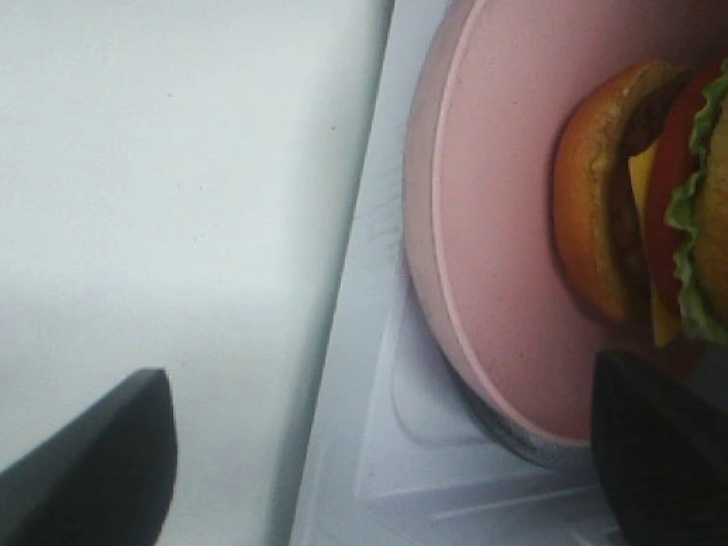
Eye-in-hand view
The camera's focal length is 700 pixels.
Measure the pink plate near x=517, y=166 to point x=693, y=17, straight line. I need it in cm.
Answer: Estimated: 11.2 centimeters.
Please report the distance between the lens and the pink plate near x=517, y=166. I need it in cm.
Answer: Maybe 27.3 centimeters.
Compute the depth of point x=506, y=65 in camera coordinates. I need it in cm.
Answer: That's 26.0 centimeters.
